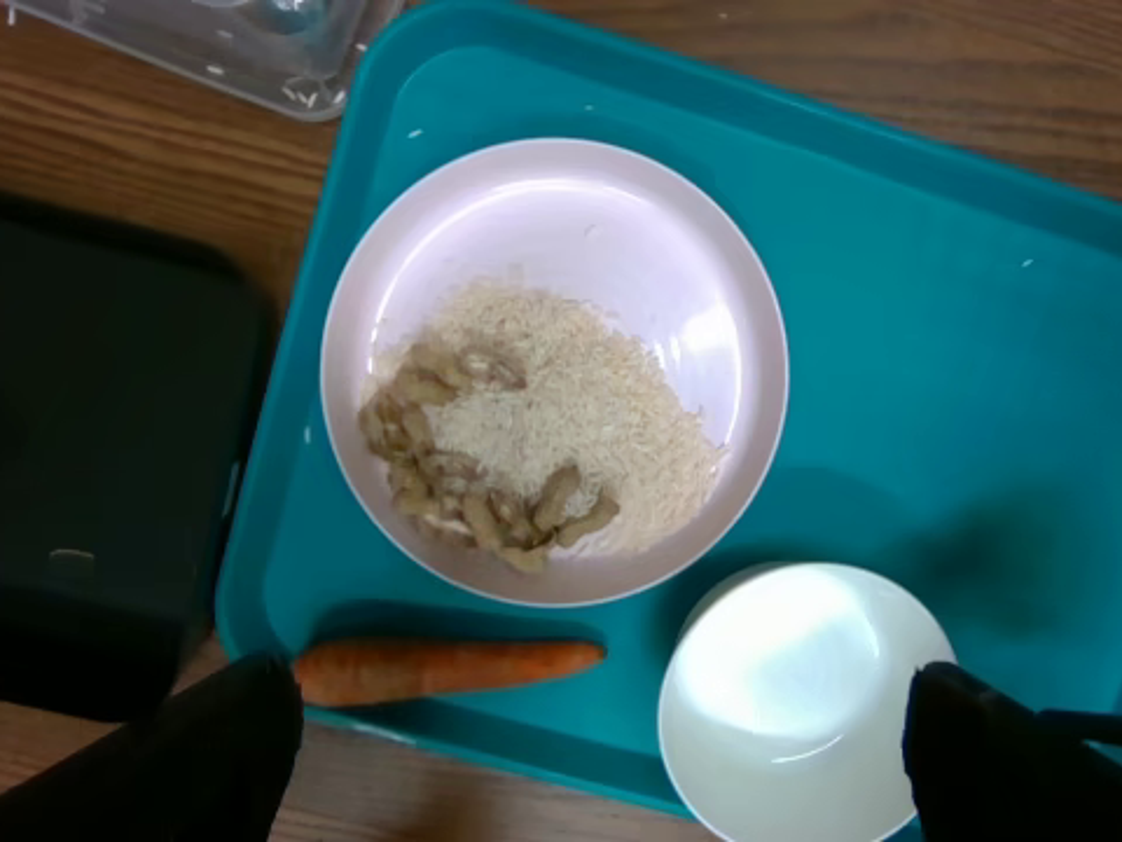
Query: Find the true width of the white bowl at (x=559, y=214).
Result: I'd put it at 18.6 centimeters.
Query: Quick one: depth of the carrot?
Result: That's 30.0 centimeters.
